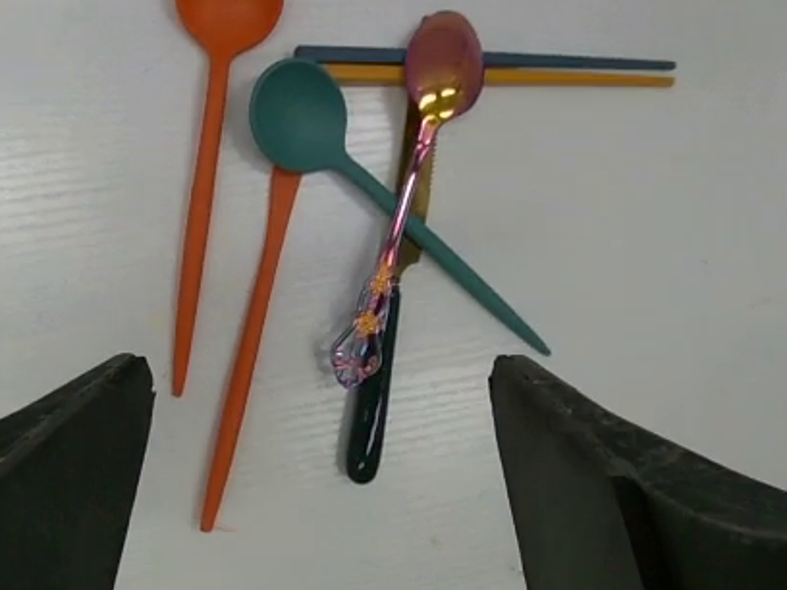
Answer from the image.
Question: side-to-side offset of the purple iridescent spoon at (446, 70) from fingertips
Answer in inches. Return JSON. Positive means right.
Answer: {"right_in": 1.8}

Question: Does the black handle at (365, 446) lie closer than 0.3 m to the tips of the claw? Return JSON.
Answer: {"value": true}

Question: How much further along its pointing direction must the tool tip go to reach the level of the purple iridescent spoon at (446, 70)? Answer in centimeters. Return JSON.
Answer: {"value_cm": 17.9}

